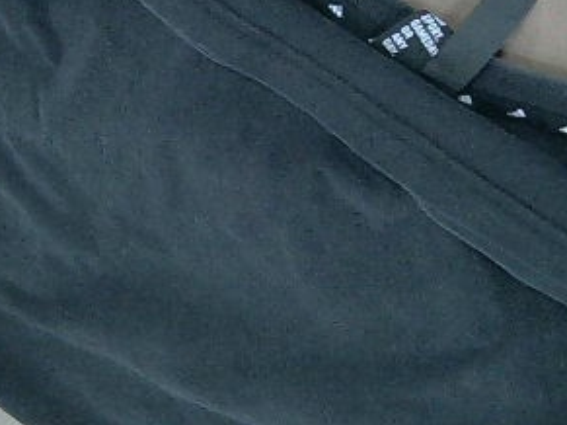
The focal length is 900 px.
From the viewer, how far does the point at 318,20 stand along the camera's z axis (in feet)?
1.10

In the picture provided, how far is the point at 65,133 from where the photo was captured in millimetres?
421

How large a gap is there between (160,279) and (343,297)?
0.09 metres

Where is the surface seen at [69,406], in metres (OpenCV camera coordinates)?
(-0.120, 0.107, 0.511)

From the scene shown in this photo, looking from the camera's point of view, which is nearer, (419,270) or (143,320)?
(419,270)

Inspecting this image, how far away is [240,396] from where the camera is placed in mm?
441

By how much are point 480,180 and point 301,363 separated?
135 mm

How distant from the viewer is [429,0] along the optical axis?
32.7 cm

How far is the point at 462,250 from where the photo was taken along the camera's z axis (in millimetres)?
359

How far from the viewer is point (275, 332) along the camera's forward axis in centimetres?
41.9

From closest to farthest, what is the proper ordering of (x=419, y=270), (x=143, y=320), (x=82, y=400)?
(x=419, y=270)
(x=143, y=320)
(x=82, y=400)

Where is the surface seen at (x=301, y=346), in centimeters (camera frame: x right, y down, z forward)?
(0.8, 6.0, 41.6)

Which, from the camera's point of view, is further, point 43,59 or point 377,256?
point 43,59

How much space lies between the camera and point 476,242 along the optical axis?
1.120 feet

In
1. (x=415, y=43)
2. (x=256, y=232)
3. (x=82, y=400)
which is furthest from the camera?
(x=82, y=400)

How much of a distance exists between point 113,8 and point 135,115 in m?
0.05

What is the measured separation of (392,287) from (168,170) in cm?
11.1

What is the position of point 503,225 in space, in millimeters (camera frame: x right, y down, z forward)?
(80, 4, 334)

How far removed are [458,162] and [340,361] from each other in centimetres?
12.2

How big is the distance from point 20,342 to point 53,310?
1.62 inches

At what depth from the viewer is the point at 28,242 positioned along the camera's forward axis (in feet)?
1.53

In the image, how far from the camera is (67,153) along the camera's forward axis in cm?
42.6

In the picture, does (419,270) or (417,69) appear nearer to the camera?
(417,69)
